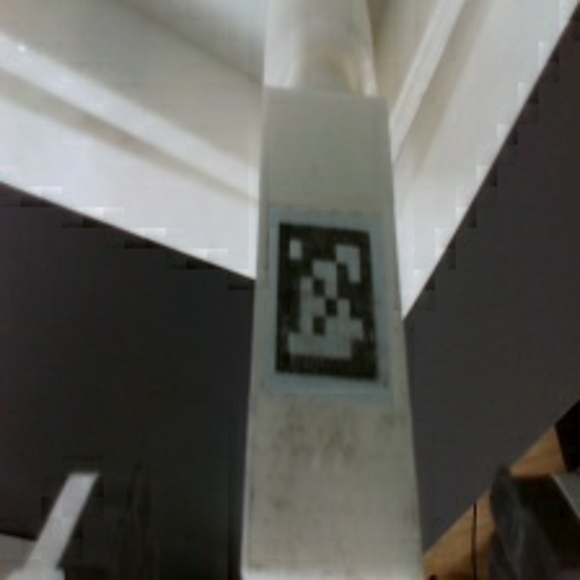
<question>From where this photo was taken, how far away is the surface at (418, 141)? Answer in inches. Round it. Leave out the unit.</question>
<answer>5</answer>
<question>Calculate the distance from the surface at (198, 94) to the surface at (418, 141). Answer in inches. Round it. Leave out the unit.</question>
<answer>3</answer>
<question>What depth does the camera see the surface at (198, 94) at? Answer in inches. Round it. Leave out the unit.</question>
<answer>5</answer>
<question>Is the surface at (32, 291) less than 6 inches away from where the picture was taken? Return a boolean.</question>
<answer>false</answer>
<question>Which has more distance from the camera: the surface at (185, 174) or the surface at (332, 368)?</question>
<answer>surface at (185, 174)</answer>
